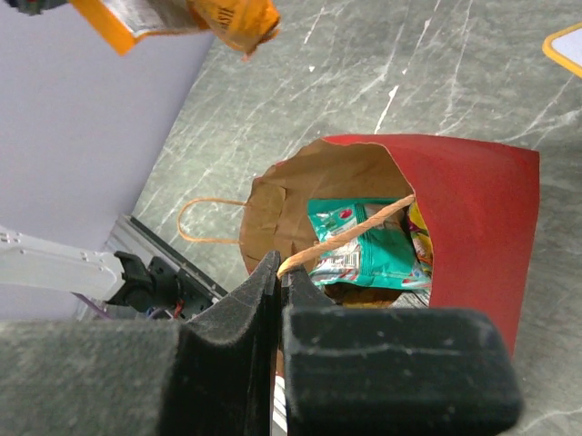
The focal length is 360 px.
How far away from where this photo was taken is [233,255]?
65.0 cm

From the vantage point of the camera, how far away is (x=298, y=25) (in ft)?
2.306

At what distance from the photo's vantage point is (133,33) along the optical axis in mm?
327

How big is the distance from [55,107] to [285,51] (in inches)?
18.17

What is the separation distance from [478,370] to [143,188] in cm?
94.4

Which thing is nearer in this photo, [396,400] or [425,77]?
[396,400]

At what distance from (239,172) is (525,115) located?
47.1 cm

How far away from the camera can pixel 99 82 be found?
72.6 centimetres

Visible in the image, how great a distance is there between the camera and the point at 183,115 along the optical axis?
835mm

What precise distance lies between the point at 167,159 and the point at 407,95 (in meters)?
0.552

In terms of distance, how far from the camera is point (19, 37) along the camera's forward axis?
61.2 cm

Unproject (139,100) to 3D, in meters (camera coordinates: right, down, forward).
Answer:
(-0.356, -0.259, 0.799)

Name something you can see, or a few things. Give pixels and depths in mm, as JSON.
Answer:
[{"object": "teal packet", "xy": [363, 246], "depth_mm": 373}]

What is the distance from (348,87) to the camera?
1.979 ft

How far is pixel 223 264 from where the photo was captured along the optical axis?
0.659 metres

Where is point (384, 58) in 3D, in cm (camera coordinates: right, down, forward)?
(14.1, -25.6, 58.0)

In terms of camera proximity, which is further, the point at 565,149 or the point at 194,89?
the point at 194,89

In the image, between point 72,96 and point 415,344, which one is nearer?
point 415,344
